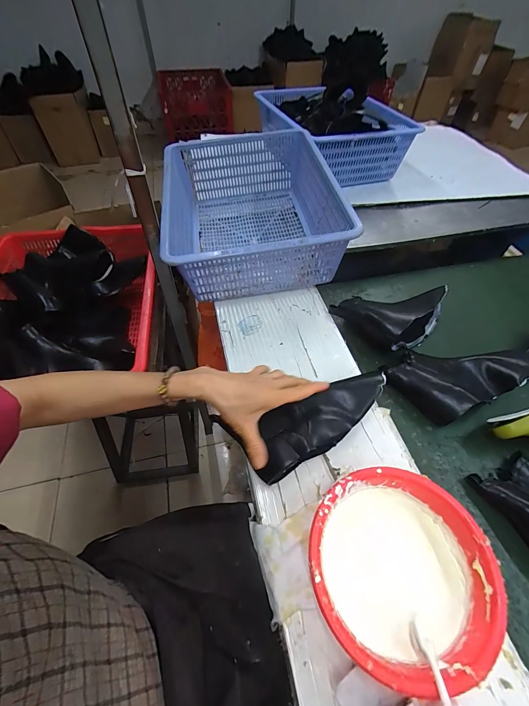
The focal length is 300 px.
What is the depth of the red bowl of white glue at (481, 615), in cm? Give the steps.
Endpoints: (409, 471), (409, 698)
Physical span: about 26.1 cm
Span in pixels = 698 - 471 = 227 px
Depth = focal length * physical span / span in pixels = 300 * 26.1 / 227 = 34.5 cm
